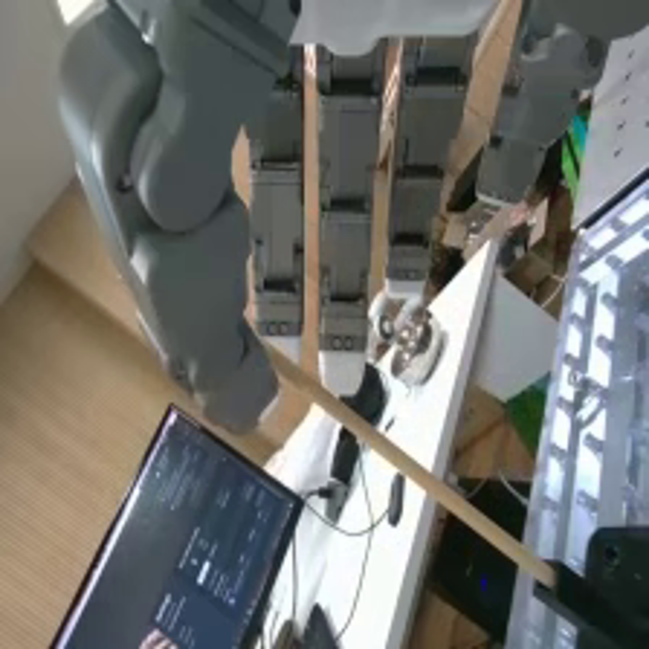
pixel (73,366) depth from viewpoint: 251 cm.
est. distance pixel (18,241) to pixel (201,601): 240 cm.
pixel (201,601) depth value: 76 cm.
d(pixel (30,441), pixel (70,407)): 25 cm.
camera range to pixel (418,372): 68 cm.
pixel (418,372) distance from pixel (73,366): 256 cm.
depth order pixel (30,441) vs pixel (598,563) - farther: Pixel (30,441).
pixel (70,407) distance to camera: 246 cm.
